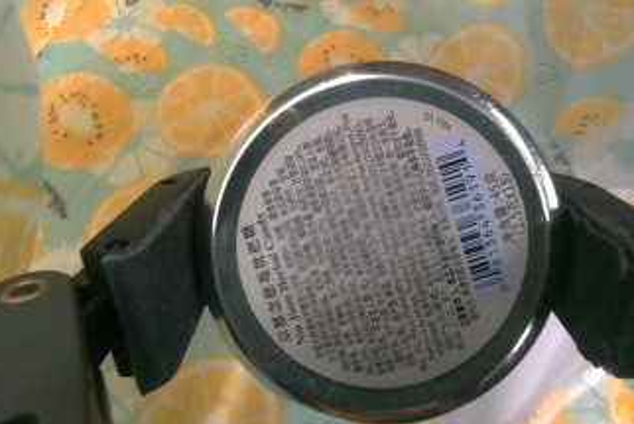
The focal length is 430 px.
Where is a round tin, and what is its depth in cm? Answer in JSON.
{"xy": [380, 198], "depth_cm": 7.4}
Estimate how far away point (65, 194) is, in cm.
17.5
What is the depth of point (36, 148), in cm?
18.1
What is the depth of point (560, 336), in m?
0.182
